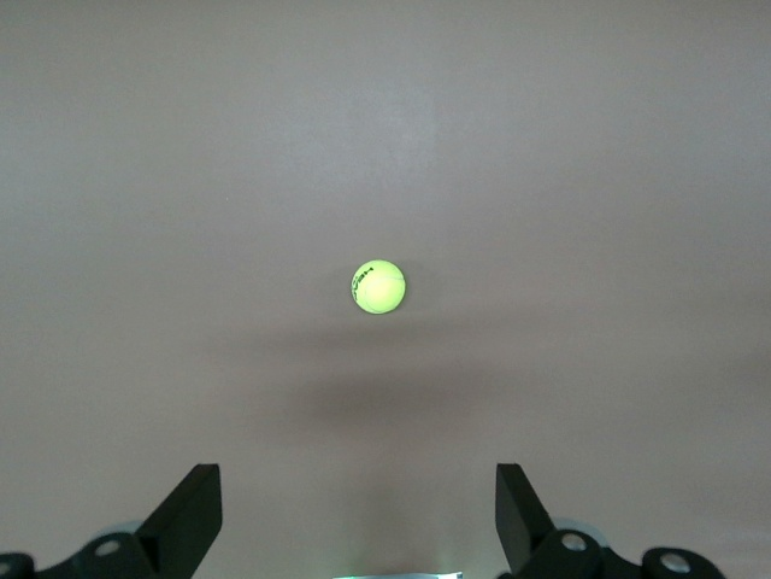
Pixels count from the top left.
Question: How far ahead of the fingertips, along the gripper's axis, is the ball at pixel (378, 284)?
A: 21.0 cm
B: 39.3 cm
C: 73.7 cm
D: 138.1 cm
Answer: B

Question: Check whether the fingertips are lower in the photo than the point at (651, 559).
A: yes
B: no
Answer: B

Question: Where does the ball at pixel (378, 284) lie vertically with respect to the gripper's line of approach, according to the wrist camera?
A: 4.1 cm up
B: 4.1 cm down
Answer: A

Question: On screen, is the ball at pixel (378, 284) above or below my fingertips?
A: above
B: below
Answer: A

